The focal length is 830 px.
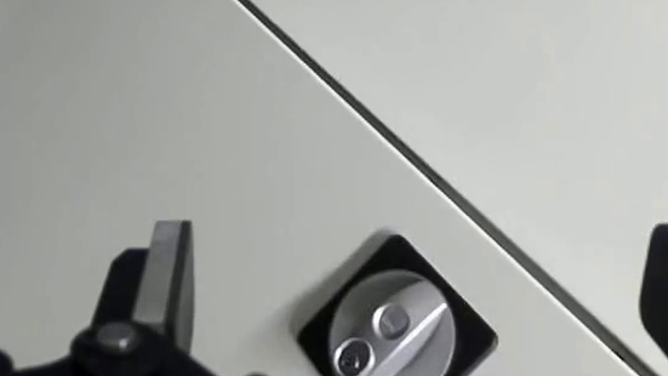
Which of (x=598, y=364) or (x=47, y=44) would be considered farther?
(x=47, y=44)

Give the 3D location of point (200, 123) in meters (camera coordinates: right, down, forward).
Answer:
(-0.097, -0.047, 0.589)

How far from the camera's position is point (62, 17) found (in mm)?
725

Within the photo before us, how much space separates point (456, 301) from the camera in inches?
17.52

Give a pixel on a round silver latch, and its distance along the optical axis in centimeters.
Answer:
(394, 339), 44.3 centimeters

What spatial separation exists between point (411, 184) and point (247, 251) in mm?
114

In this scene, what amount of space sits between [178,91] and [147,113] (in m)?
0.03

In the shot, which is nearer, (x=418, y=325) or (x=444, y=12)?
(x=418, y=325)

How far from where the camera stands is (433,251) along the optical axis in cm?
46.5

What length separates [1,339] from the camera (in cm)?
60.8

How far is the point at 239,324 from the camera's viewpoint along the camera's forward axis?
0.51 metres

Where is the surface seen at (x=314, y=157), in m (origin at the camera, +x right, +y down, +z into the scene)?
(-0.013, -0.020, 0.528)

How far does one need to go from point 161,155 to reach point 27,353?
6.81 inches

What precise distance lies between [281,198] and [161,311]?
403 millimetres

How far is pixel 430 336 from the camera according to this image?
0.44 meters

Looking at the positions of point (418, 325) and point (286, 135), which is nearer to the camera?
point (418, 325)

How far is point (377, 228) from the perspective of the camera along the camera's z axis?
48.7 centimetres

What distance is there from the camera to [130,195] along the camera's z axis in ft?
1.96

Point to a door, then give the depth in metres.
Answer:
(35, 78), 0.710 metres
